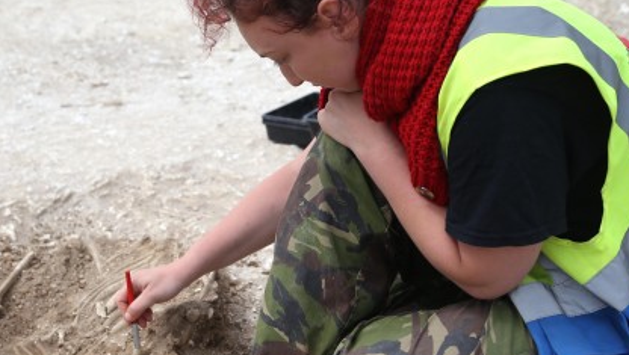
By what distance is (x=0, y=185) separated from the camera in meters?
2.90

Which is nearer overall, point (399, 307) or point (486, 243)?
point (486, 243)

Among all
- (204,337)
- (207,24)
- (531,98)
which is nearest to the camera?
(531,98)

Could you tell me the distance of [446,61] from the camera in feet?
4.50

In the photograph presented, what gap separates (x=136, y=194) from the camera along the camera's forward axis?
2.87 m

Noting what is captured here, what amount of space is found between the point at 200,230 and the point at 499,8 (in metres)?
1.47

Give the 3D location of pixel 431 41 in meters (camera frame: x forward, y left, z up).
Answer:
(1.37, -0.17, 0.20)

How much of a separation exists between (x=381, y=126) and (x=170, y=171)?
1626 millimetres

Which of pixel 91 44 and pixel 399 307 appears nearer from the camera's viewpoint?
pixel 399 307

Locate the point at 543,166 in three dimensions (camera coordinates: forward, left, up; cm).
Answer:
(129, -32, 1)

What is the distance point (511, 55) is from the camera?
131 cm

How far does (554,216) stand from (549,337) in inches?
9.4

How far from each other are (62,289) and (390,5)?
147 cm

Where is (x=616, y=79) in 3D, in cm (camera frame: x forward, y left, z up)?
(142, -46, 15)

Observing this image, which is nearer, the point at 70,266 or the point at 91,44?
the point at 70,266

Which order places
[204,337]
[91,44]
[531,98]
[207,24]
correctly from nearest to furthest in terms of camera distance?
[531,98] < [207,24] < [204,337] < [91,44]

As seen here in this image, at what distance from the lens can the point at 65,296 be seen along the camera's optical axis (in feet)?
8.03

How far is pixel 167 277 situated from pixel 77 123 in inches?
69.1

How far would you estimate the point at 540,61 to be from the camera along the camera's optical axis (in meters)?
1.29

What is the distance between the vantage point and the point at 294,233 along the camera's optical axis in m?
1.67

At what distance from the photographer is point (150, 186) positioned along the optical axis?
2919mm

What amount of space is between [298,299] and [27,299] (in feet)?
3.53

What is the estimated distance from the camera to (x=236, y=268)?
2516 mm
